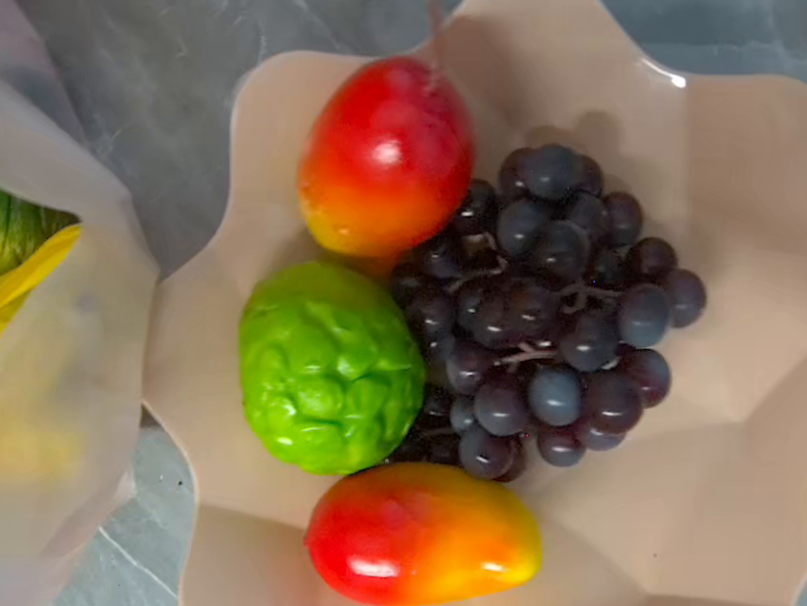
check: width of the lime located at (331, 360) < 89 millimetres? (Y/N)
Y.
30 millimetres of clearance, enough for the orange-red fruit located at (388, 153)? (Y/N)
N.
